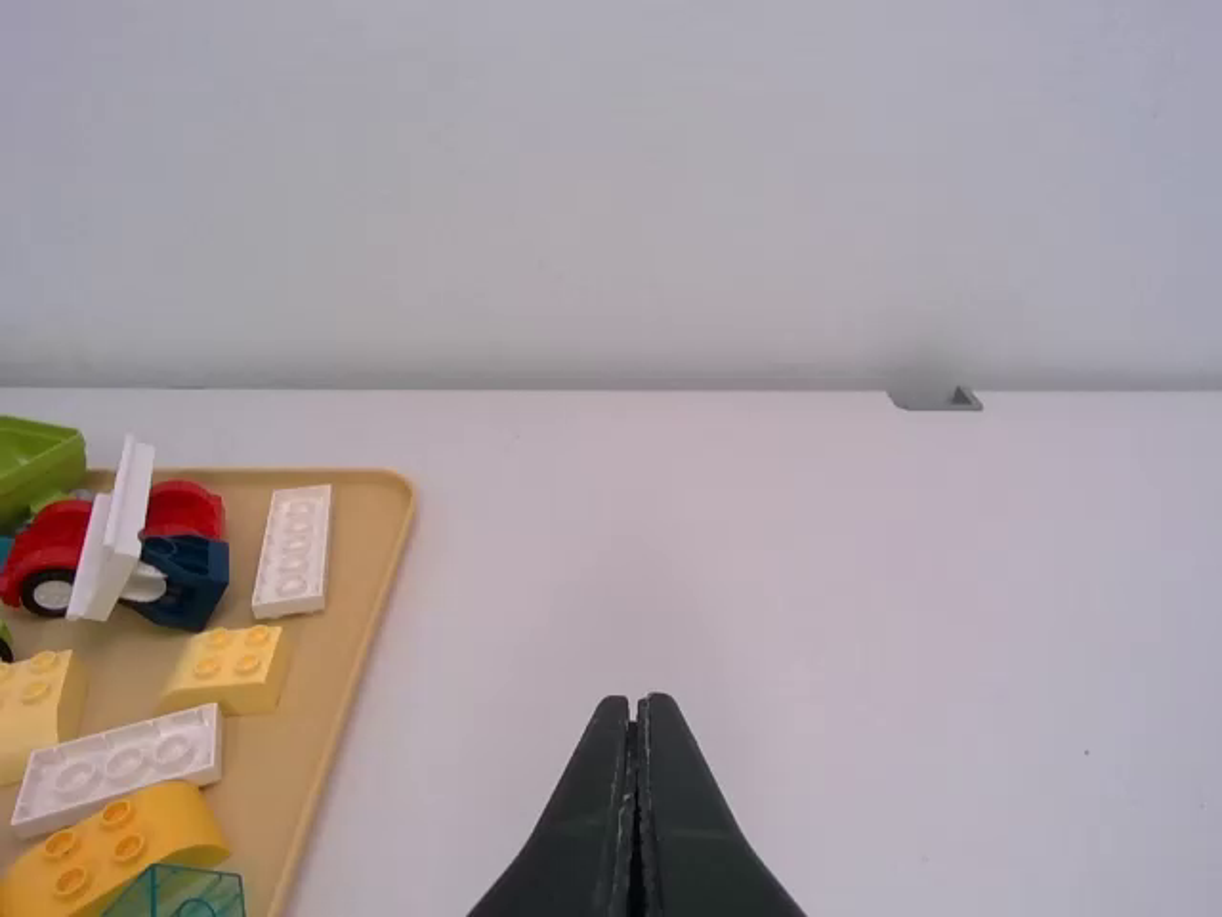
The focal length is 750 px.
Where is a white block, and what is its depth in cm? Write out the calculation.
Position in the image: (291, 581)
Endpoints: (261, 550), (326, 554)
Span in pixels = sqrt((326 - 261)^2 + (554 - 550)^2) = 65 px
Real span: about 3.5 cm
Depth = focal length * real span / span in pixels = 750 * 3.5 / 65 = 40.4 cm
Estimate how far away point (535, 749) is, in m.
0.305
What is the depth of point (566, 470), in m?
0.474
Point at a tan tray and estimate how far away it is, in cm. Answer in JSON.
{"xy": [277, 753], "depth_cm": 29.7}
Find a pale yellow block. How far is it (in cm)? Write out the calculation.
Position in the image: (235, 669)
Endpoints: (223, 629), (223, 709)
Span in pixels = 709 - 629 = 80 px
Real span: about 3.4 cm
Depth = focal length * real span / span in pixels = 750 * 3.4 / 80 = 31.9 cm
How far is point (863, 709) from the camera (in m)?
0.324
